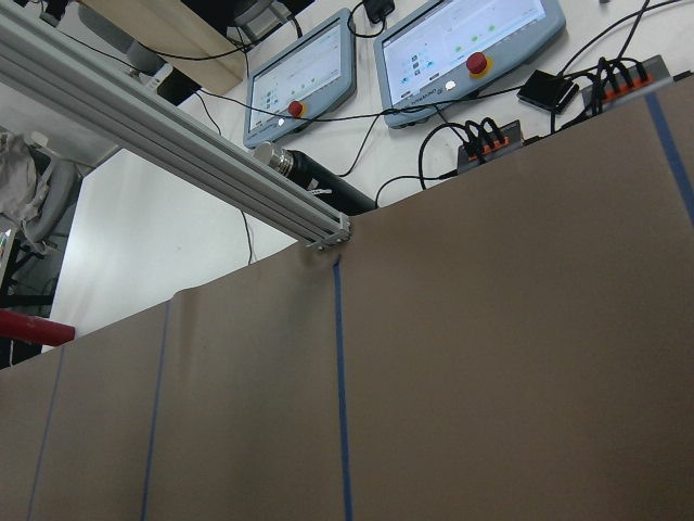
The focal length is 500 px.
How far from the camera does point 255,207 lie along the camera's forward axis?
23.60 inches

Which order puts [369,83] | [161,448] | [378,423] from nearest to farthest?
[378,423] → [161,448] → [369,83]

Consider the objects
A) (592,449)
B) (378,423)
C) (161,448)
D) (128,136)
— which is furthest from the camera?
(161,448)

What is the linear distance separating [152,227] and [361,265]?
0.821m

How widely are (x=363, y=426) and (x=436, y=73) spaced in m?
0.542

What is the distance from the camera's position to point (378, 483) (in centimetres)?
53.6

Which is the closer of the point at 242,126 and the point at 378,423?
the point at 378,423

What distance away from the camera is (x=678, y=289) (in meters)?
0.423

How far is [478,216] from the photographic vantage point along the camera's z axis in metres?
0.567

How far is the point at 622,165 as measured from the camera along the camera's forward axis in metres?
0.485

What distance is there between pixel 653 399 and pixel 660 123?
25.8 cm

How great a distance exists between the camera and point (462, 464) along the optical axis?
0.487 meters

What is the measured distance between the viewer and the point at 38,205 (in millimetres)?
2840

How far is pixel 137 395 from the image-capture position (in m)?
0.881

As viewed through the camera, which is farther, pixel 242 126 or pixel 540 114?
pixel 242 126

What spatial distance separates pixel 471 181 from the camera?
58.8 cm

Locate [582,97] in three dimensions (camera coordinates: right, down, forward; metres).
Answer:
(0.289, -0.199, 0.616)

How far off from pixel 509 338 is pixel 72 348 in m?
0.981

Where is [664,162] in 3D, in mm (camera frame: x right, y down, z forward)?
(292, -89, 462)

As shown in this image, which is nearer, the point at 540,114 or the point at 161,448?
the point at 540,114

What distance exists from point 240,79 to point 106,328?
65.7 cm

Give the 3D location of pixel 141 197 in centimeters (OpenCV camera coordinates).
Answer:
(-56.8, -17.0, 137.8)

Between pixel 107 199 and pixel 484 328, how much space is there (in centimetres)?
134.8
